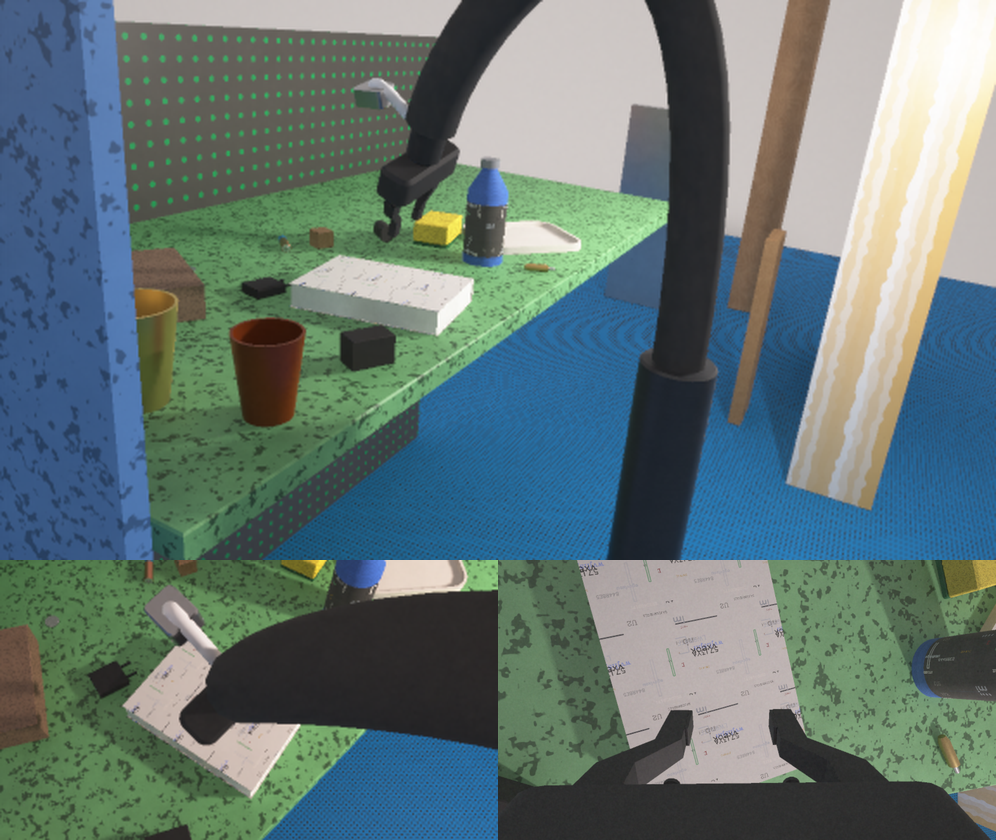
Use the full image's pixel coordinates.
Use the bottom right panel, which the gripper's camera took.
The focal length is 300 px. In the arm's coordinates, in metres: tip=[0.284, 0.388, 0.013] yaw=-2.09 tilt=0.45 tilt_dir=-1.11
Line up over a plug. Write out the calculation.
Plug: at (949, 752)
Spot straight below the gripper: (703, 705)
Error right in the image ≈ 0.276 m
Error up in the image ≈ -0.064 m
Image right, in the arm's axes = (cos(yaw), sin(yaw)) = (cos(-2.09), sin(-2.09)) = (-0.496, -0.868)
Image up, in the arm's axes = (-sin(yaw), cos(yaw)) = (0.868, -0.496)
Move = error right × image right + error up × image up = 0.276 × (-0.496, -0.868) + (-0.064) × (0.868, -0.496) = (-0.192, -0.208) m
New position = tip + move = (0.284, 0.388) + (-0.192, -0.208) = (0.092, 0.180) m
Length of the move = √((-0.192)² + (-0.208)²) = 0.283 m
Lined up before moving (within 0.02 m)? 0.283 ≥ 0.02, so no
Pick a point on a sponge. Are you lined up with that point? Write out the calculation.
Sponge: at (965, 566)
Spot straight below the gripper: (703, 705)
Error right in the image ≈ 0.269 m
Error up in the image ≈ 0.131 m
Image right, in the arm's axes = (cos(yaw), sin(yaw)) = (cos(-2.09), sin(-2.09)) = (-0.496, -0.868)
Image up, in the arm's axes = (-sin(yaw), cos(yaw)) = (0.868, -0.496)
Move = error right × image right + error up × image up = 0.269 × (-0.496, -0.868) + 0.131 × (0.868, -0.496) = (-0.020, -0.298) m
New position = tip + move = (0.284, 0.388) + (-0.020, -0.298) = (0.264, 0.090) m
Length of the move = √((-0.020)² + (-0.298)²) = 0.299 m
Lined up (within 0.02 m)? 0.299 ≥ 0.02, so no
